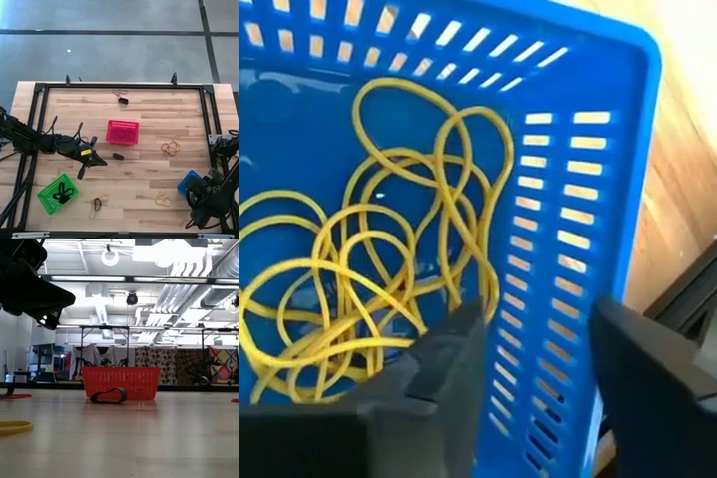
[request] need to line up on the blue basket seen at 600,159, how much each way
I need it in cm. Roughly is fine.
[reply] right by 2 centimetres, up by 3 centimetres
